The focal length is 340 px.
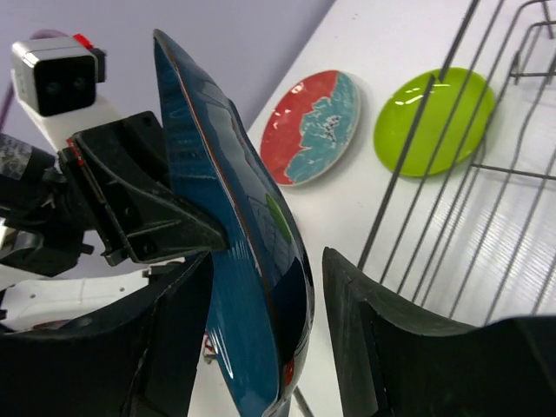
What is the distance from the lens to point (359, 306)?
0.277 ft

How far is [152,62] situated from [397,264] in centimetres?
53.6

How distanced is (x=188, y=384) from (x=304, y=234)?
1.432ft

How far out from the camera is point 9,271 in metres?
0.344

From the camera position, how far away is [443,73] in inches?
13.41

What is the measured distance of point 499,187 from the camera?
1.189 feet

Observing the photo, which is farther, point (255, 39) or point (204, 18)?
point (255, 39)

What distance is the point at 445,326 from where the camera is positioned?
0.064 meters

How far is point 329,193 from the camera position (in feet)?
1.729

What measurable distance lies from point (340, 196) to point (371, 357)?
1.466 ft

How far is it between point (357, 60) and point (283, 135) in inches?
6.95

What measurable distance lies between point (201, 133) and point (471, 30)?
1.518 feet

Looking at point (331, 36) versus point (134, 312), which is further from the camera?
point (331, 36)

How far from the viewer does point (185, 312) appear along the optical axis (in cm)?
10.2

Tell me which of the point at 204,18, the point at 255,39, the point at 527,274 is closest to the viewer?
the point at 527,274

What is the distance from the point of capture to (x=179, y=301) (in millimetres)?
97

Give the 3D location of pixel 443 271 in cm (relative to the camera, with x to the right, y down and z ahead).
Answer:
(18.1, 6.7, 37.7)

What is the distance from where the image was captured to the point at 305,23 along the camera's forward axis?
2.285 feet

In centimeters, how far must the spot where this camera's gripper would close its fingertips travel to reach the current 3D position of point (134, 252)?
12.6

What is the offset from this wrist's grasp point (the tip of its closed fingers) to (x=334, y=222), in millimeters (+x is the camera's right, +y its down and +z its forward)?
(85, -2, 355)

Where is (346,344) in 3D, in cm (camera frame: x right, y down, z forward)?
(1.9, 3.8, 9.7)

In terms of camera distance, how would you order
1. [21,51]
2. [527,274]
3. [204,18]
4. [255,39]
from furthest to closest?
[255,39], [204,18], [527,274], [21,51]

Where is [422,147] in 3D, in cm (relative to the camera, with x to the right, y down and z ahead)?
(18.3, -8.1, 43.7)

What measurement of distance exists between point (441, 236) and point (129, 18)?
0.581m

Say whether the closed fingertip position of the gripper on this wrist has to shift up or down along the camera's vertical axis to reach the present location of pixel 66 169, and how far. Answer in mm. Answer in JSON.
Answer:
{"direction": "up", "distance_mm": 46}

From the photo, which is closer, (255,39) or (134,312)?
(134,312)

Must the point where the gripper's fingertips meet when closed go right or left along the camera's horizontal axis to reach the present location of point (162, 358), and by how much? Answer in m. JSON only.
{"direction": "left", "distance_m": 0.023}
